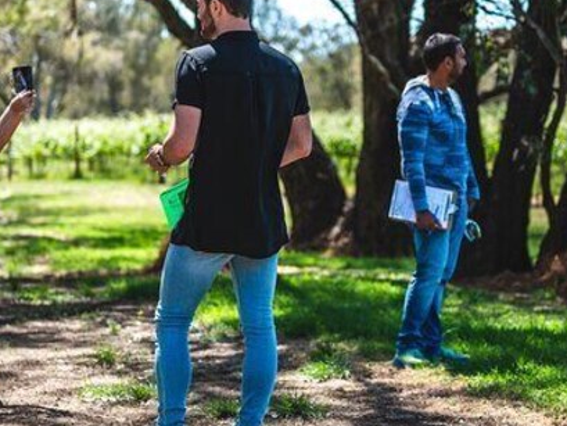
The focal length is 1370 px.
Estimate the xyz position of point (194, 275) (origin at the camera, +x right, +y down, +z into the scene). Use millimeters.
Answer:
(-368, 258, 5674)

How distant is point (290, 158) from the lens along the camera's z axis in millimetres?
5901

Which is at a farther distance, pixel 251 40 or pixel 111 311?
pixel 111 311

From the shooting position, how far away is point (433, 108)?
8211 mm

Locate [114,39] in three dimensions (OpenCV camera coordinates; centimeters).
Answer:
(-970, -994, 7789)

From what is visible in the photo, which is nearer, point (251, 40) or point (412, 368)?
point (251, 40)

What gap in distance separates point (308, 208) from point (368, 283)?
5.45m

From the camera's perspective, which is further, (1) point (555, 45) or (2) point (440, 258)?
(1) point (555, 45)

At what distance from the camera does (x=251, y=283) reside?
18.9 ft

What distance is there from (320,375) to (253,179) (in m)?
2.98

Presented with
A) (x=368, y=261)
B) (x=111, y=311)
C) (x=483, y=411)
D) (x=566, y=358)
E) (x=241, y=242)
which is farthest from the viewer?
(x=368, y=261)

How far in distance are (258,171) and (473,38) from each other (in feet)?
27.0

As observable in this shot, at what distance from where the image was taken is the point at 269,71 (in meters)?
5.66

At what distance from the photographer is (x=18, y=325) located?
10932 millimetres

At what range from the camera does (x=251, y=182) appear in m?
5.62

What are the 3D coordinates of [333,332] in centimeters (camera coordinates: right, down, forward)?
(36, 87, 1003)

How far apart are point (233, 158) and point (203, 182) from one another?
6.3 inches

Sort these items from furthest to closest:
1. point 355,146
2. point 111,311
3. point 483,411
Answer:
point 355,146
point 111,311
point 483,411

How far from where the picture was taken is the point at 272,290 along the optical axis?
19.1 ft

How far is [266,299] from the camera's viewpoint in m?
5.80

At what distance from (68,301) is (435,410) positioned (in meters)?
5.75

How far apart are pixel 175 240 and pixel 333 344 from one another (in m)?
4.01

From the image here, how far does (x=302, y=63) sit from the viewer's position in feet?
239
